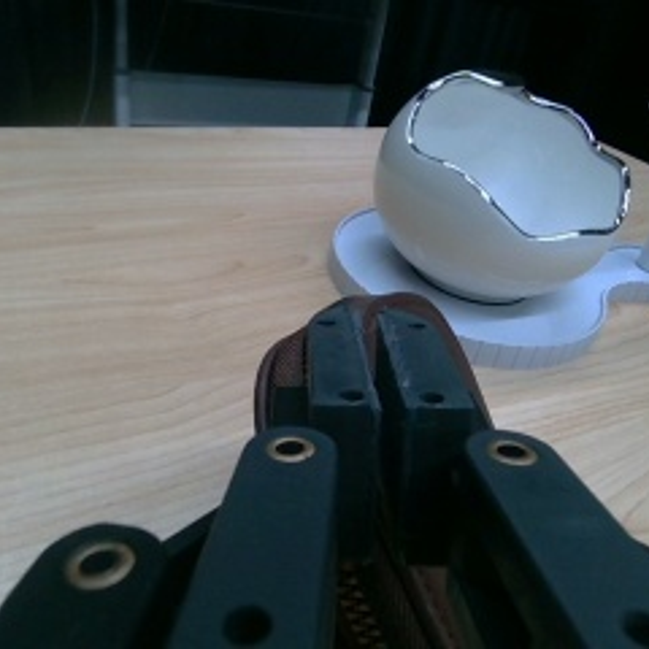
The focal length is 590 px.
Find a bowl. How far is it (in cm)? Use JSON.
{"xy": [482, 204], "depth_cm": 26.9}
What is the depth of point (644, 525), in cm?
23.3
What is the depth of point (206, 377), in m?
0.26
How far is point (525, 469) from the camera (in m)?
0.07
